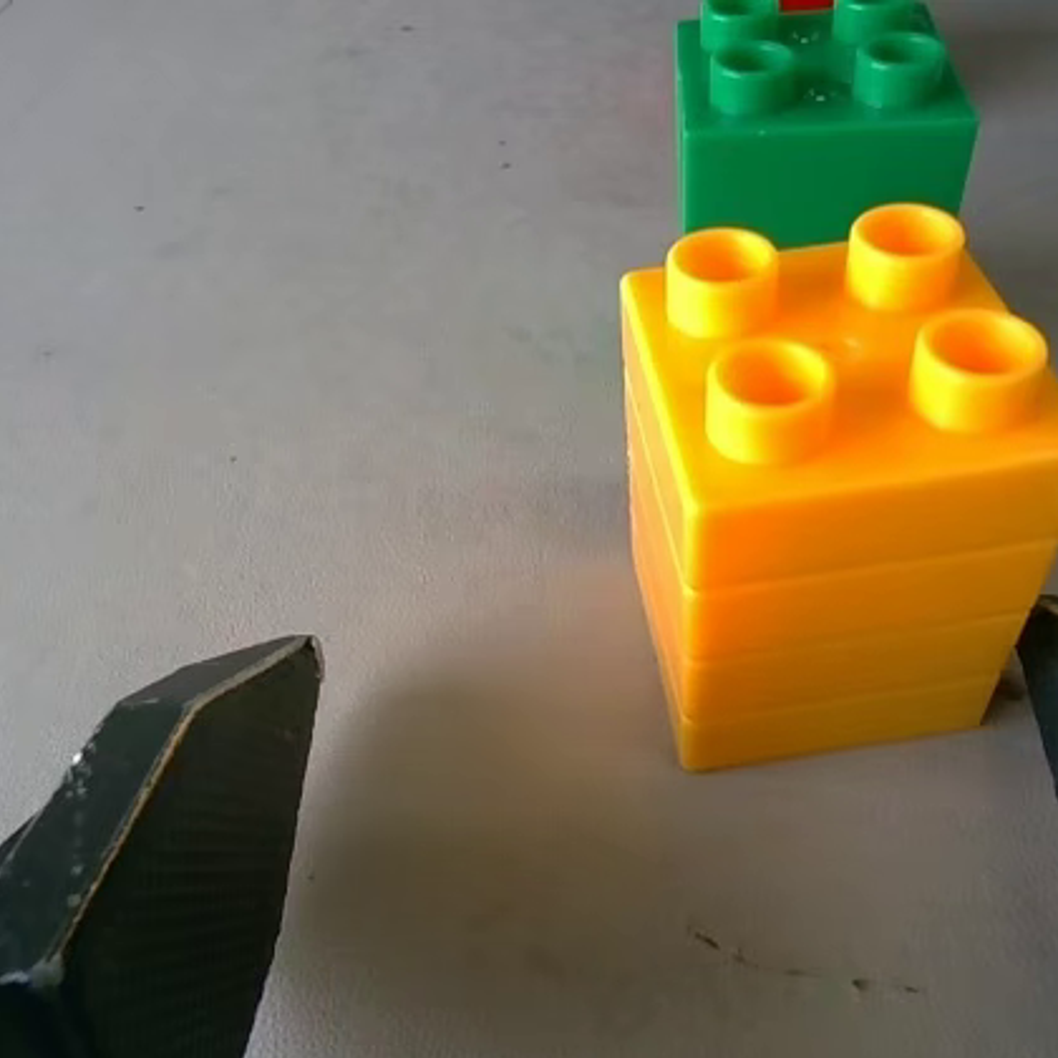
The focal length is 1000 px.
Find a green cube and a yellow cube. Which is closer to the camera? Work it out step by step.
Green cube: at (824, 127), depth ≈ 10.9 cm
Yellow cube: at (845, 492), depth ≈ 7.5 cm
Comparison: 7.5 < 10.9
Answer: yellow cube
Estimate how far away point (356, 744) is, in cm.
10.5
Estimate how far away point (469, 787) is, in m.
0.101
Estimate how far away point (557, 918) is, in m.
0.093
